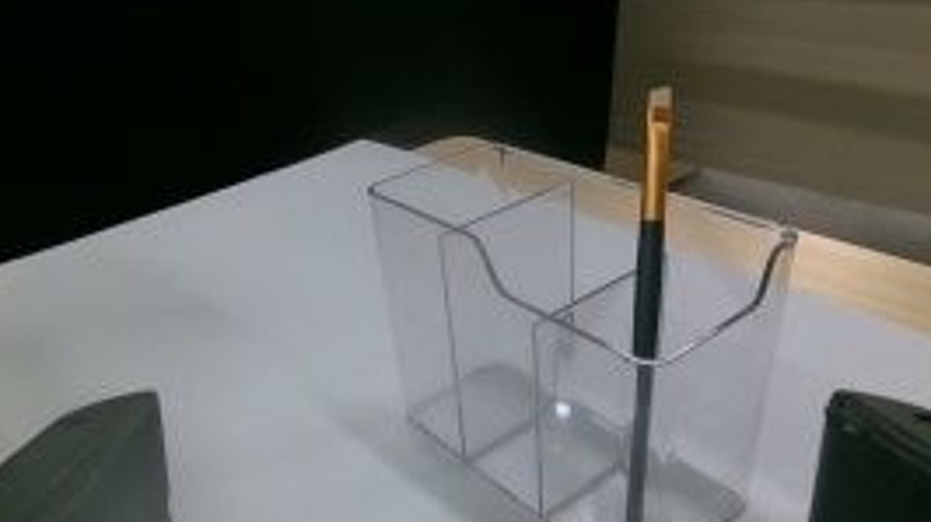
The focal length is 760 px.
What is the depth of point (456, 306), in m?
0.246
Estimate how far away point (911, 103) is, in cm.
122.7
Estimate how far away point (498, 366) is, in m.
0.240
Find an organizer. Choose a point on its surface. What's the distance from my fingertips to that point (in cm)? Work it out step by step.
Where the fingertips would meet: pixel (482, 421), depth: about 11.2 cm
Organizer: pixel (502, 225), depth: about 25.0 cm
Forward = object depth - fingertip depth = 25.0 - 11.2 = 13.8 cm
Right of the fingertips: about 1.7 cm
Down from the fingertips: about -5.6 cm
Total distance = sqrt(forward^2 + right^2 + down^2) = sqrt(13.8^2 + 1.7^2 + (-5.6)^2) = 15.0 cm
